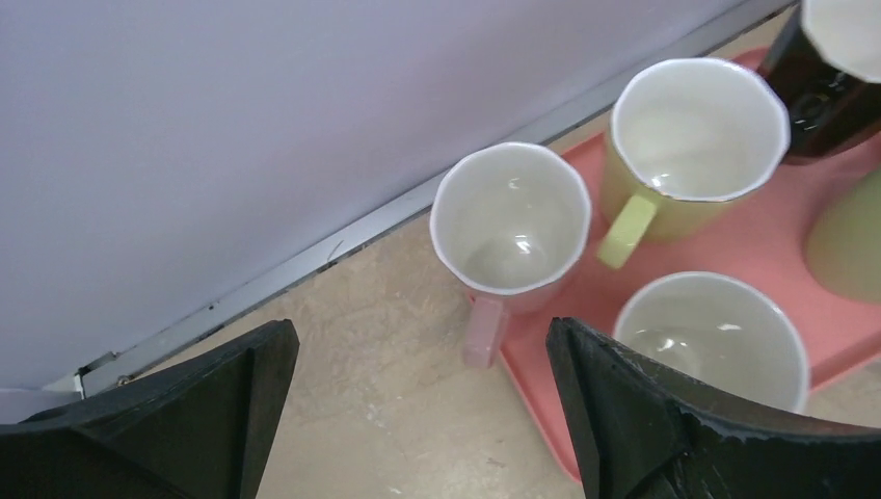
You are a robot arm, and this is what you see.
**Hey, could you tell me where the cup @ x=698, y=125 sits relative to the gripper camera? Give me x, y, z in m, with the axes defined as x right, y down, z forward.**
(0.149, -0.076, 0.263)

